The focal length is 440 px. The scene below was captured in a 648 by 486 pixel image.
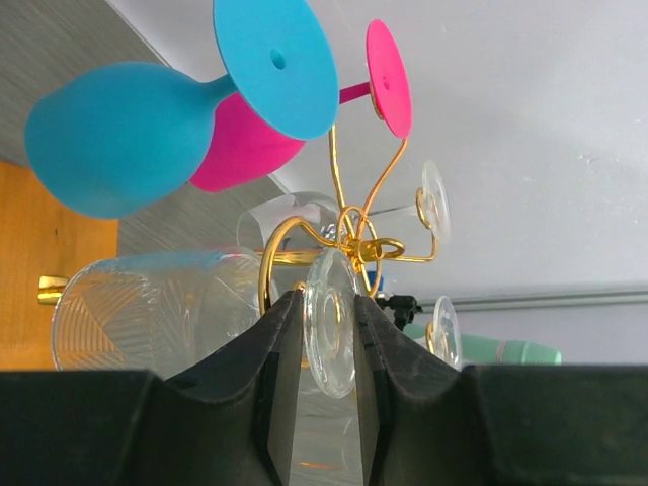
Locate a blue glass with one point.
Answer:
(128, 132)

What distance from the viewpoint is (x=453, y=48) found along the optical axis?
508mm

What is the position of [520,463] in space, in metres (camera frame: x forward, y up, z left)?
(0.029, -0.015, -0.013)

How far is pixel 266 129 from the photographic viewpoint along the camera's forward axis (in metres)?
0.295

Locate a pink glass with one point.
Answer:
[238, 148]

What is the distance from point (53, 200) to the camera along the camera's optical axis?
40.1cm

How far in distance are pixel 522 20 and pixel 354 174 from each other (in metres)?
0.338

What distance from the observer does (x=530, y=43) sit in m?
0.486

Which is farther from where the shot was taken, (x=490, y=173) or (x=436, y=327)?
(x=490, y=173)

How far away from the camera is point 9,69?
1.323 ft

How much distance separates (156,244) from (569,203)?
2.082 ft

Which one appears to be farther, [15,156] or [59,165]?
[15,156]

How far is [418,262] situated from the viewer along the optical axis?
955 mm

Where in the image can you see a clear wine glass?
(157, 304)

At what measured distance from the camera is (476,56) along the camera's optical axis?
1.678 feet

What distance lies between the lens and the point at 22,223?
1.238ft

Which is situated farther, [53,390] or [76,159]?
[76,159]

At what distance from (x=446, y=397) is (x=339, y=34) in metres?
0.545

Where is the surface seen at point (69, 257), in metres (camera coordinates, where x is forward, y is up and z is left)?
(0.408, -0.014, 0.236)

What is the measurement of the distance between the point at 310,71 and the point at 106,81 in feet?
0.333
